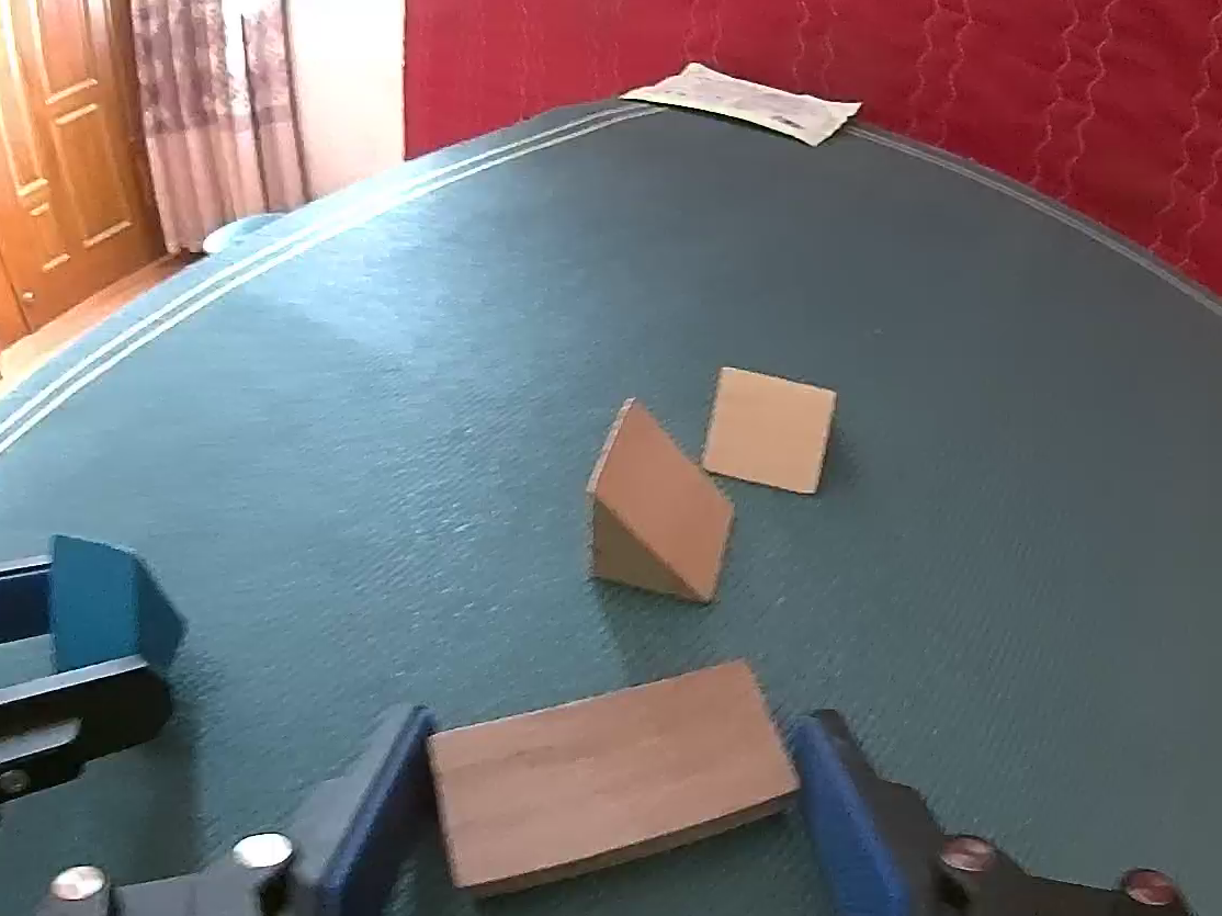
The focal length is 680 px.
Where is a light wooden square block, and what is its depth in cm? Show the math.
Pixel: (771, 430)
Edge pixels: (709, 419), (828, 443)
Span in the image = √((828 − 709)² + (443 − 419)²) = 121 px
True span ≈ 3.1 cm
Distance from the camera = focal length × true span / span in the image = 680 × 3.1 / 121 = 17.4 cm
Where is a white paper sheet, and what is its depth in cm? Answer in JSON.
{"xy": [744, 101], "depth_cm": 39.0}
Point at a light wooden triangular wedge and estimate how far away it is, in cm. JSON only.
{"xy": [658, 510], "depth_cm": 13.9}
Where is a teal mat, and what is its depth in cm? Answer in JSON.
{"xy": [1106, 565], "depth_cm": 15.4}
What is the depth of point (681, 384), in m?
0.19
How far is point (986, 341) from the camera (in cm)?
22.1
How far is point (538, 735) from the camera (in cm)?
11.1
